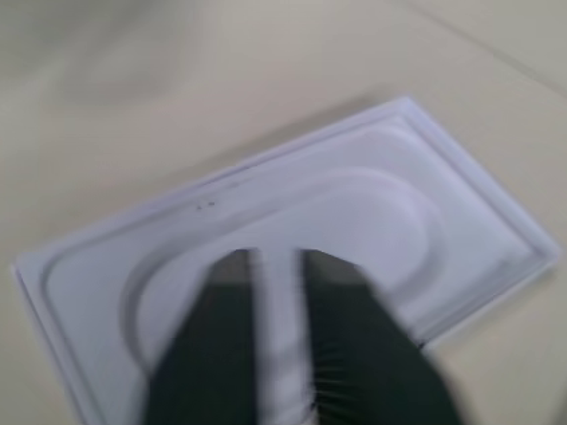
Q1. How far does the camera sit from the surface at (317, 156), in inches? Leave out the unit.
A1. 9.0

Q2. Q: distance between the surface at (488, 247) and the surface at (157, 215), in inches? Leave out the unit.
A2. 5.1

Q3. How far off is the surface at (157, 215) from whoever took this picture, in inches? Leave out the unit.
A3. 7.9

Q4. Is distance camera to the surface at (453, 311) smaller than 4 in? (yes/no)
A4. no

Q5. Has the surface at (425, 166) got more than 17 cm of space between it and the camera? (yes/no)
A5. yes

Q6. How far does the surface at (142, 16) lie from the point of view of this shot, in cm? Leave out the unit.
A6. 26.6

